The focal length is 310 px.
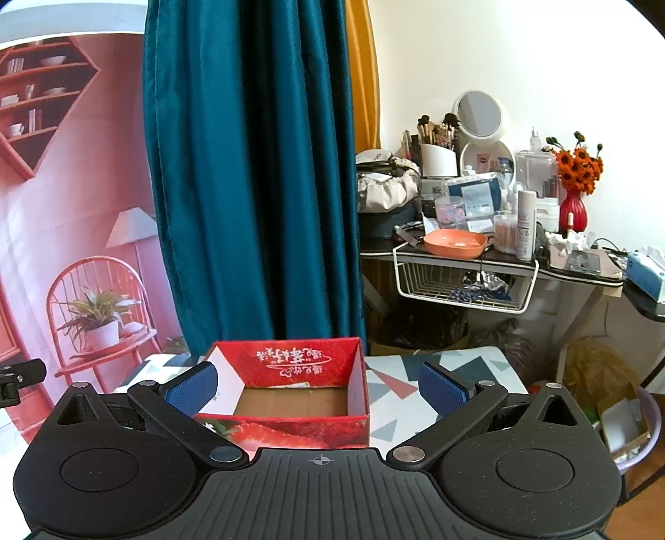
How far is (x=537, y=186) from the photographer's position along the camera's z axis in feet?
2.625

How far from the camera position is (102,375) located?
93.3cm

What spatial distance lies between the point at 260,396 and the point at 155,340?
0.714 m

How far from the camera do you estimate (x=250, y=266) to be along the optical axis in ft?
2.245

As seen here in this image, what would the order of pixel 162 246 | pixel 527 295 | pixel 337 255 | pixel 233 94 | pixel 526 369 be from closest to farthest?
pixel 233 94 < pixel 527 295 < pixel 162 246 < pixel 337 255 < pixel 526 369

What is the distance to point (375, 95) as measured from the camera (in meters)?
0.952

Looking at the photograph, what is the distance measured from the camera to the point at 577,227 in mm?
729

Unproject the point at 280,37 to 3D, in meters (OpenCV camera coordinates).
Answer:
(-0.081, -0.532, 0.488)

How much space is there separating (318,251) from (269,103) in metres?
0.348

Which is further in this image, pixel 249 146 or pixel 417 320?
pixel 417 320

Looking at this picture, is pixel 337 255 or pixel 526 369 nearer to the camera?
pixel 337 255

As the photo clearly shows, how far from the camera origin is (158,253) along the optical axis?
42.22 inches

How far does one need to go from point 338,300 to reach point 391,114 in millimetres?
753

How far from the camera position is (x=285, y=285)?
2.402 feet

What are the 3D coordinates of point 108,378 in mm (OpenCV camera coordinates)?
(-799, 336, 951)

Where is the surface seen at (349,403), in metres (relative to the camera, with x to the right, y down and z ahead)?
(0.058, 0.214, 0.563)

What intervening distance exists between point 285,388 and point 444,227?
58.2 centimetres

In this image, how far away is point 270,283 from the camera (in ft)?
2.423

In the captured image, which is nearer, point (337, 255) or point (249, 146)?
point (249, 146)

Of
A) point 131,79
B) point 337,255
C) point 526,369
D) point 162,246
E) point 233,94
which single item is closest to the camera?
point 233,94

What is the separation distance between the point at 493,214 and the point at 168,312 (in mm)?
1203

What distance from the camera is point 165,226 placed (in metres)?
0.625

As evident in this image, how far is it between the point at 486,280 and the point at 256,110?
668 mm
